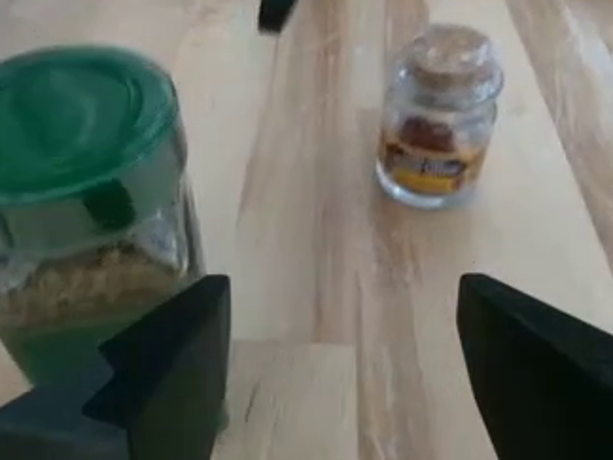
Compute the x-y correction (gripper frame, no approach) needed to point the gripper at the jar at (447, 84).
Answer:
right: 0.040m and up: 0.022m
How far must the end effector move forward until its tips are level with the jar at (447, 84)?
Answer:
0.110m
